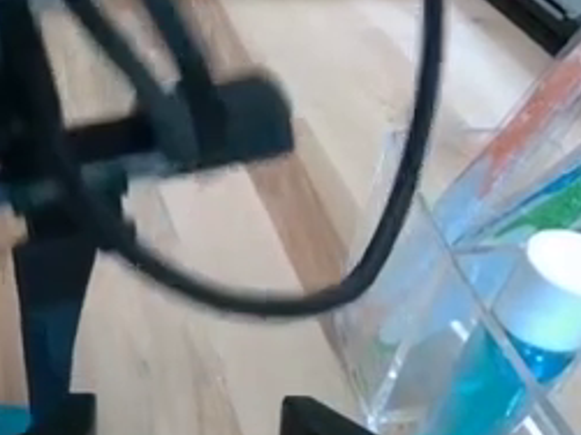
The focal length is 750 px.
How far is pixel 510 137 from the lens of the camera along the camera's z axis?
0.855 ft

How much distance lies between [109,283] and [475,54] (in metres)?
0.309

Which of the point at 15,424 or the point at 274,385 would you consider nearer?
the point at 15,424

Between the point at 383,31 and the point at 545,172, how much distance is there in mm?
287

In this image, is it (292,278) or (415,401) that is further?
(292,278)

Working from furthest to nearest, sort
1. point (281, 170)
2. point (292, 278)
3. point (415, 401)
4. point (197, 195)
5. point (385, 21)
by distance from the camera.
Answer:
point (385, 21) → point (281, 170) → point (197, 195) → point (292, 278) → point (415, 401)

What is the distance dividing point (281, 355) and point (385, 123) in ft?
0.601

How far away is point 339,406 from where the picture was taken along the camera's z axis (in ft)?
0.871

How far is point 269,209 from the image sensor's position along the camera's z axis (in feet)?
1.139

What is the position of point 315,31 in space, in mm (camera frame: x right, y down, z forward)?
(13, -116, 501)

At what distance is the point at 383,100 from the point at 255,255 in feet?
0.525

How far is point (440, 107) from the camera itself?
17.66 inches

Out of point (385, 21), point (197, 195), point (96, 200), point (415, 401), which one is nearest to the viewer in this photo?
point (96, 200)

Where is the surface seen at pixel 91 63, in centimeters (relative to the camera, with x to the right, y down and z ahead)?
(-11.2, -8.8, 42.2)

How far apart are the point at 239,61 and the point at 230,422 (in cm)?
25.7

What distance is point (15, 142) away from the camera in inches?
6.43

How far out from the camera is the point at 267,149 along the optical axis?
175 mm

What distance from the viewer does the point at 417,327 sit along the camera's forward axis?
0.791ft

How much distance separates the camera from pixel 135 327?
0.900ft

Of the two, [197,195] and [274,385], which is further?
[197,195]

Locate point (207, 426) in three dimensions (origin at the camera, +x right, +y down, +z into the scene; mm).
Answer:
(-27, 70, 247)

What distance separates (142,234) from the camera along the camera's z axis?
12.37 inches
